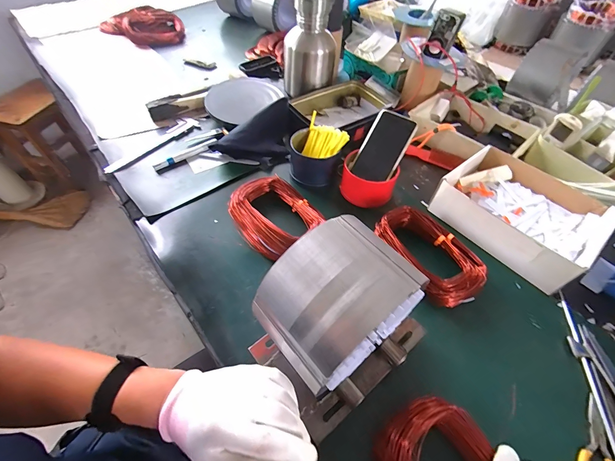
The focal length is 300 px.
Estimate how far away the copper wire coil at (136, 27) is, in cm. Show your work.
Edges: (102, 22), (182, 42)
Physical size ~ 27.2 cm
Size in pixels = sqrt((182 - 102)**2 + (42 - 22)**2) = 82 px
Depth = focal length * physical size / size in pixels = 300 * 27.2 / 82 = 99.5 cm
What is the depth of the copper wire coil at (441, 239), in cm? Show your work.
Edges: (386, 212), (472, 299)
Physical size ~ 20.2 cm
Size in pixels = sqrt((472 - 386)**2 + (299 - 212)**2) = 122 px
Depth = focal length * physical size / size in pixels = 300 * 20.2 / 122 = 49.7 cm
